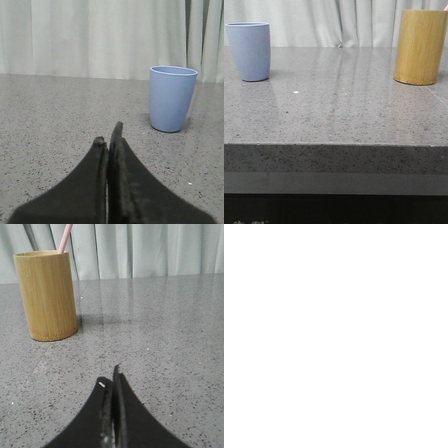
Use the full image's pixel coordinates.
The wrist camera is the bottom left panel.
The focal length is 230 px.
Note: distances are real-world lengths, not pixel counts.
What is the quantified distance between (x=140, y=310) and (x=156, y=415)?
0.288 meters

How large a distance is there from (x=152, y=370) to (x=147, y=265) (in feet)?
1.730

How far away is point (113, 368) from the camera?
0.288 meters

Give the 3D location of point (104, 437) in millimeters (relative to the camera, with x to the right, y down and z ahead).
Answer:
(-2, 29, 67)

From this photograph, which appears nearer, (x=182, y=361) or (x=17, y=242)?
(x=182, y=361)

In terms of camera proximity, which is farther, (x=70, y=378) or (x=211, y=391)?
(x=70, y=378)

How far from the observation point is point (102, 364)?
0.298m

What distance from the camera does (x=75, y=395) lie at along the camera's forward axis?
247 mm

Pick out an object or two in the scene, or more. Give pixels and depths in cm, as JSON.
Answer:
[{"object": "holder", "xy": [47, 295], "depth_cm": 33.1}]

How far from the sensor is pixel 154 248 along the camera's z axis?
70.9cm

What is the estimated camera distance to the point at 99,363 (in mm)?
300

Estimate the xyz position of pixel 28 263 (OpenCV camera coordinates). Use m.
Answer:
(-0.114, -0.099, 0.311)

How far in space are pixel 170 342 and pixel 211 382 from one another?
3.88 inches

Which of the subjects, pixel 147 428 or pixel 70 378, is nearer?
pixel 147 428

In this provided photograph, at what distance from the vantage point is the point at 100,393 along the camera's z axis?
0.308 feet

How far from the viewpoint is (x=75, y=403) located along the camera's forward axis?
0.236 metres

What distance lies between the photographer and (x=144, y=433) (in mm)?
68

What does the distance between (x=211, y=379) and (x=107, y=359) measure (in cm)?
12.7
